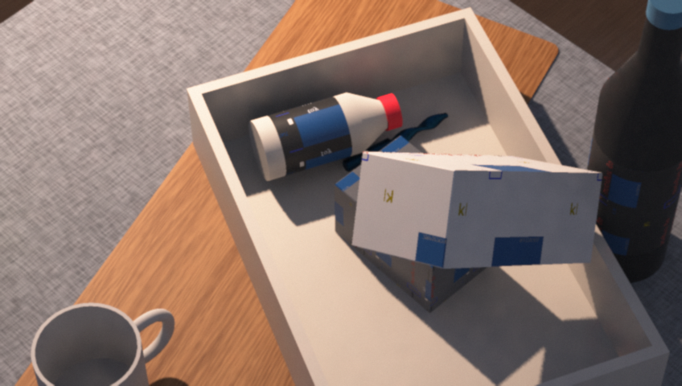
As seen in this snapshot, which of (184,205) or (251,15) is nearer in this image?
(184,205)

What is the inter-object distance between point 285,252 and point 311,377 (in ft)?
0.60

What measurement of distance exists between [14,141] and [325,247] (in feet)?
0.98

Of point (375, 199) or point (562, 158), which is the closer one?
point (375, 199)

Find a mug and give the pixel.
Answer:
[96, 346]

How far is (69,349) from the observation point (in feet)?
4.66

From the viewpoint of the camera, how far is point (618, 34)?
2.88 m

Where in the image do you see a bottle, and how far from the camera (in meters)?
[642,145], 1.351 meters

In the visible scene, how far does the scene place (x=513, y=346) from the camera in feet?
4.76

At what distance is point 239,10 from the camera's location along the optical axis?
1682 mm

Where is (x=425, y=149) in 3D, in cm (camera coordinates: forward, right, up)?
(157.5, 7.3, 3.8)

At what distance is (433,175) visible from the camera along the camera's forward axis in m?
1.28

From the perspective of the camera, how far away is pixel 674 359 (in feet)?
4.75

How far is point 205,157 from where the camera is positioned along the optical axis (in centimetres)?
153.5

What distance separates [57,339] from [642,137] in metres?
0.47

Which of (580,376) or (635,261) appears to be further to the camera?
(635,261)

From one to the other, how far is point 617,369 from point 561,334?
11.0cm

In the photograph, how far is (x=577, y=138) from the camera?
158.7 cm

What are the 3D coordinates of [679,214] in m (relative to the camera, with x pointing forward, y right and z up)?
(1.536, 0.288, -0.018)
